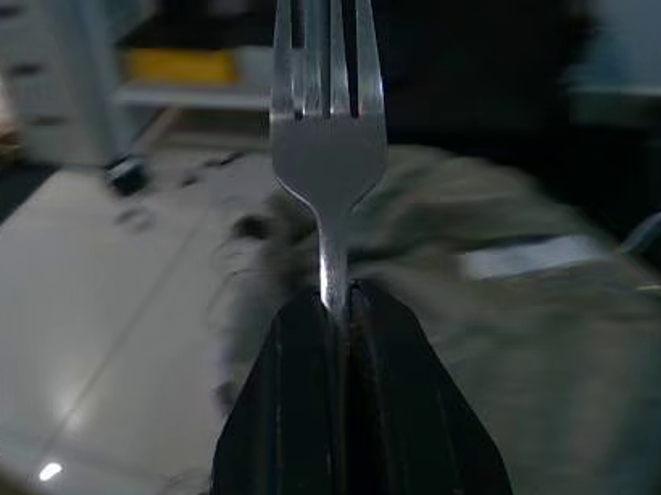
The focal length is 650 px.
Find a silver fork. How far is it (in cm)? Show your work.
Position in the image: (329, 149)
Endpoints: (273, 149), (386, 141)
Span in the image = sqrt((386 - 273)^2 + (149 - 141)^2) = 113 px
True span ≈ 2.2 cm
Depth = focal length * true span / span in the image = 650 * 2.2 / 113 = 12.7 cm
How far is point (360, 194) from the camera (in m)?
0.119
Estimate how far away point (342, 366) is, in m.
0.090
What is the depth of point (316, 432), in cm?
7.1
